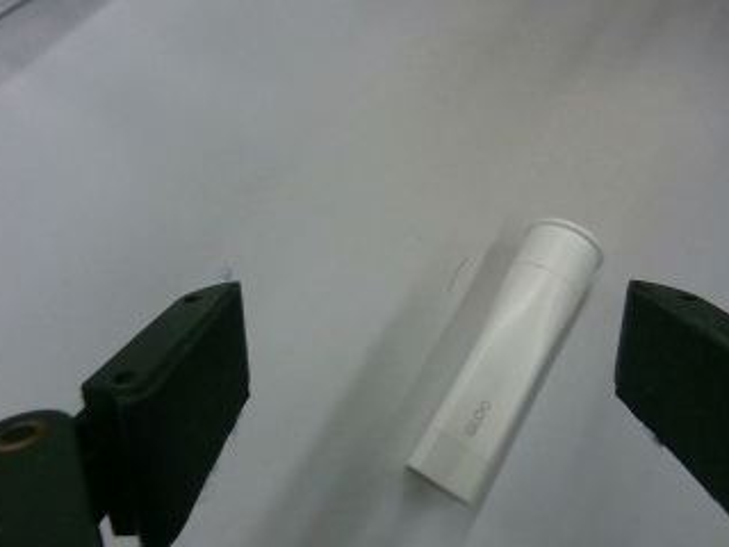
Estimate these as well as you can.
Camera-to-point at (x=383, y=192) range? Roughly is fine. About 19 centimeters.
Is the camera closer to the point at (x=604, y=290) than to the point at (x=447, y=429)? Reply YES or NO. NO.
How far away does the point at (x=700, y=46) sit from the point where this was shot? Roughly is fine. About 22 centimeters.
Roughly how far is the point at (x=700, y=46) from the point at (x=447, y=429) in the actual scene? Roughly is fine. About 22 centimeters.
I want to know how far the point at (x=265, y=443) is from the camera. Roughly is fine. About 15 centimeters.
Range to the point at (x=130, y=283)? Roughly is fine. About 17 centimeters.
